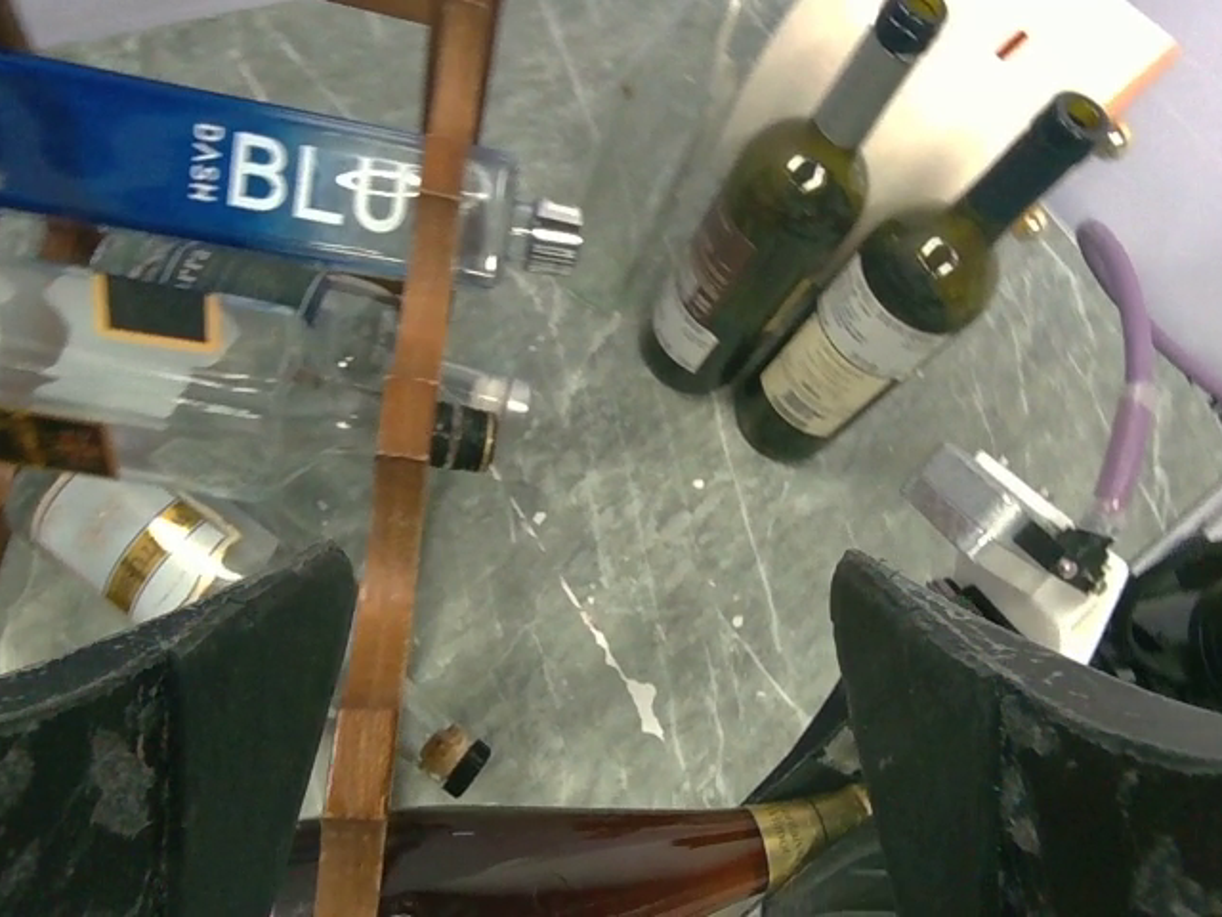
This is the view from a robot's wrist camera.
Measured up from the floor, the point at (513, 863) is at 181 millimetres.
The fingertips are 343 millimetres off the floor.
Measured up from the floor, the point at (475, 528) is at 0 millimetres.
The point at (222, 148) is 200 millimetres above the floor.
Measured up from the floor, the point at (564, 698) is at 0 millimetres.
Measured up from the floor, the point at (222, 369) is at 185 millimetres.
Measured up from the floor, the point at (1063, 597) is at 291 millimetres.
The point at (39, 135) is 193 millimetres above the floor.
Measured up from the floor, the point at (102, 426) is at 177 millimetres.
